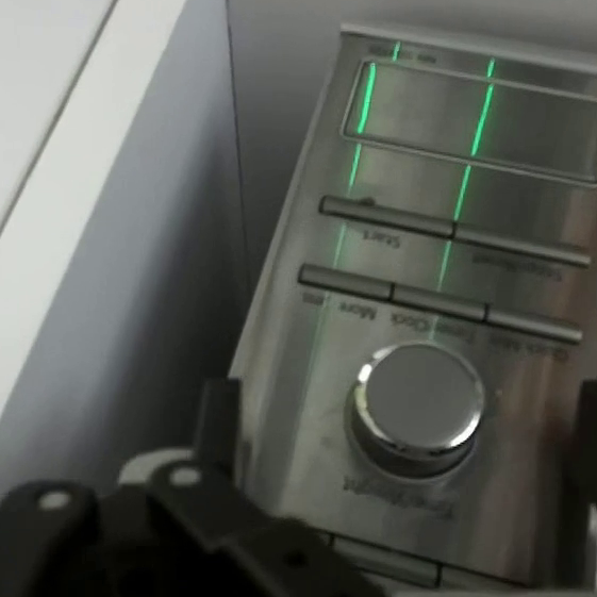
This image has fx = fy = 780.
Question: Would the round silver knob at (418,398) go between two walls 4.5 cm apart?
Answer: Yes

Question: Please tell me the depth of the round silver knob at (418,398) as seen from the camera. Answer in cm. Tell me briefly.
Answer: I'd estimate 16.7 cm.

